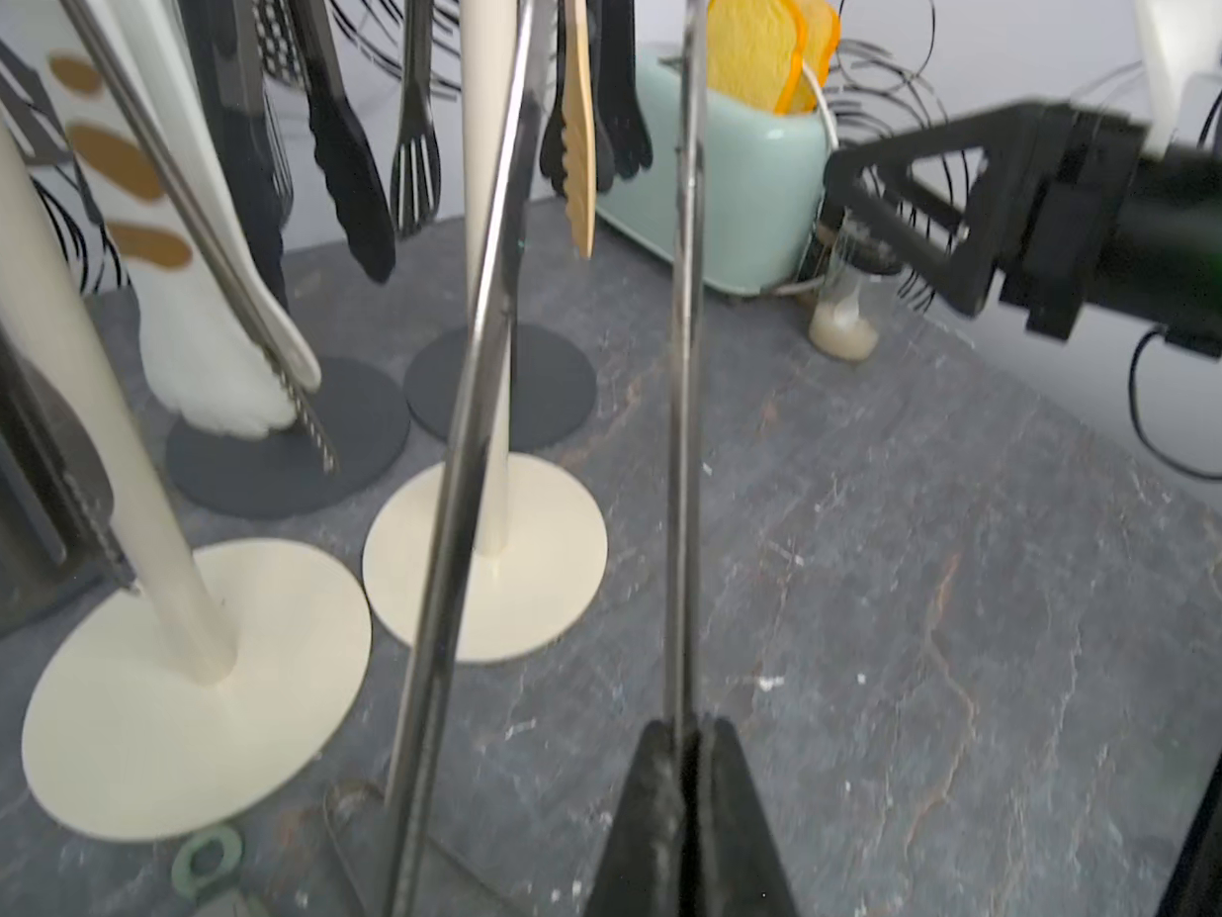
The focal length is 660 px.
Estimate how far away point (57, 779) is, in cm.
28.0
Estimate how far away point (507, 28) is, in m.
0.225
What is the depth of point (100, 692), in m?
0.307
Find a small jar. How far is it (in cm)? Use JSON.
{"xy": [864, 267], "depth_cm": 55.6}
